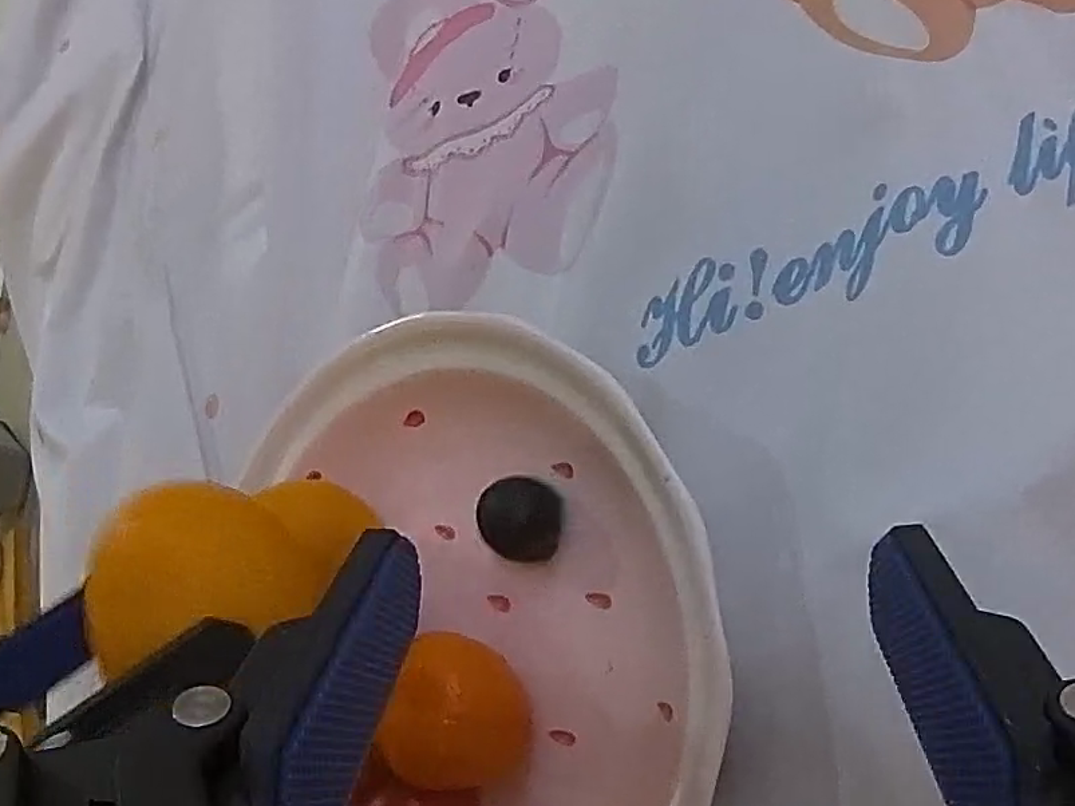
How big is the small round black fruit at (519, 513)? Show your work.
Real size ≈ 2.4 cm
Opposite edges: (512, 560), (526, 476)
Apparent size = sqrt((526 - 512)^2 + (560 - 476)^2) = 85 px
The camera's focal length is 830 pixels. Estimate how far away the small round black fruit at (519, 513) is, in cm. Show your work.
Depth = focal length * real size / apparent size = 830 * 2.4 / 85 = 23.4 cm
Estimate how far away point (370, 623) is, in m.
0.10
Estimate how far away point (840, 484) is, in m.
0.17
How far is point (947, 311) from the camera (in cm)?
17.5
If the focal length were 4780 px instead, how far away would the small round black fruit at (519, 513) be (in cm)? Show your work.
Depth = focal length * real size / apparent size = 4780 * 2.4 / 85 = 135.0 cm
